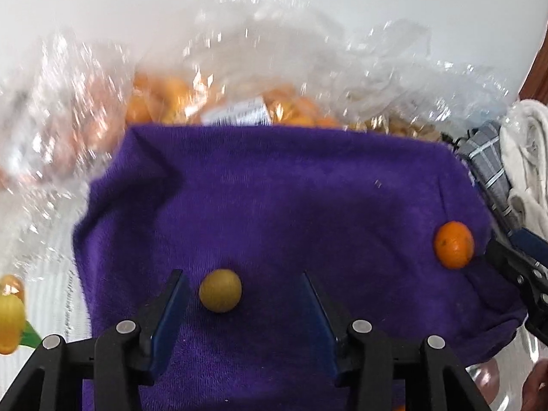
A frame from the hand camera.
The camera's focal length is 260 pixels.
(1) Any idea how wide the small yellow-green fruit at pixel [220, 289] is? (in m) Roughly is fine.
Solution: Something like 0.02 m.
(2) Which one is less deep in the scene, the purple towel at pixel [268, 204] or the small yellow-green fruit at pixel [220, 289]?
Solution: It looks like the small yellow-green fruit is nearer.
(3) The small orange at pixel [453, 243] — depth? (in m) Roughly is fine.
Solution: That's 0.16 m.
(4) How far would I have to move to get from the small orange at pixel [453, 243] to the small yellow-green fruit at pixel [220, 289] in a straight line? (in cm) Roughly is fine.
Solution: 19 cm
